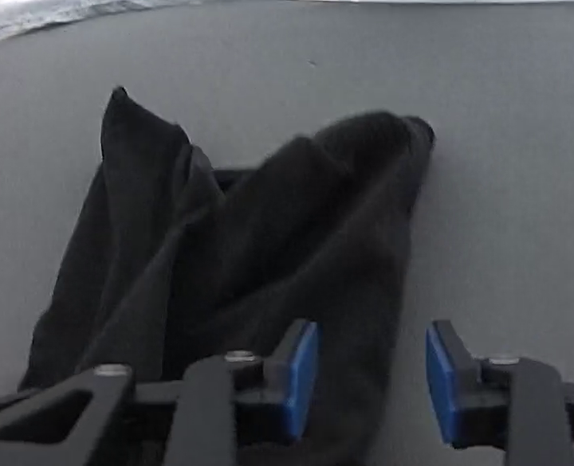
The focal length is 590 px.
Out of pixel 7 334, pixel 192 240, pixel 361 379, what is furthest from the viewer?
pixel 7 334

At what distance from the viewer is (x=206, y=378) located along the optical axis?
0.091 m

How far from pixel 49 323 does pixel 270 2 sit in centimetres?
26.8

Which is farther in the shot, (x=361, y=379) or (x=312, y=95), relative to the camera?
(x=312, y=95)

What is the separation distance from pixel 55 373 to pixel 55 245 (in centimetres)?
9.2

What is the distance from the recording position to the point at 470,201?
260 mm

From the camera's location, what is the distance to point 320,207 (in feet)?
0.812

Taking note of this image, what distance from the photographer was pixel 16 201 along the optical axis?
1.125 feet

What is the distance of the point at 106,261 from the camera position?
269mm

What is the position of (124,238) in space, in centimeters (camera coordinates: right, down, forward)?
(-7.5, 0.3, 26.5)

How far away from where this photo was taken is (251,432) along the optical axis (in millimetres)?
94

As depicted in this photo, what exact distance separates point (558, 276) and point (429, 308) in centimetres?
5.6

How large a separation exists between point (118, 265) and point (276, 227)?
74 millimetres

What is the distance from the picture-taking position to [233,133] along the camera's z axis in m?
0.326

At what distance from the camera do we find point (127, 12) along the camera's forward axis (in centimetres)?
44.5

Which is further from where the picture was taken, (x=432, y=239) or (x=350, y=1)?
(x=350, y=1)

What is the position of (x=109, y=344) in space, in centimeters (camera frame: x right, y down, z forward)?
(-6.3, 4.0, 20.1)

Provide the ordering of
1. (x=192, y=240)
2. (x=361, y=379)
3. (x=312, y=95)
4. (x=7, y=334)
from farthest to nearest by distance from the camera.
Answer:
(x=312, y=95), (x=7, y=334), (x=192, y=240), (x=361, y=379)

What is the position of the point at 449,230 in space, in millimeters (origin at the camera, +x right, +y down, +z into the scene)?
(71, -1, 255)

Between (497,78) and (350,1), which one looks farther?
(350,1)

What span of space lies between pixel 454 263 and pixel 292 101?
14.1 cm

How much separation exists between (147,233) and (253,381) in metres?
0.181

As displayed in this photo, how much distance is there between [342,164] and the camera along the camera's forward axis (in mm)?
252
